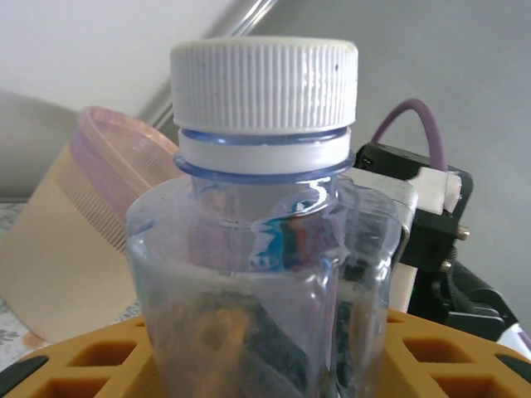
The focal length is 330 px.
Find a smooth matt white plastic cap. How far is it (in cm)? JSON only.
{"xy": [251, 84], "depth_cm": 5.7}
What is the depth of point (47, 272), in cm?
45.5
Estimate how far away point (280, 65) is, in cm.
5.6
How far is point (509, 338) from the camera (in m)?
0.25
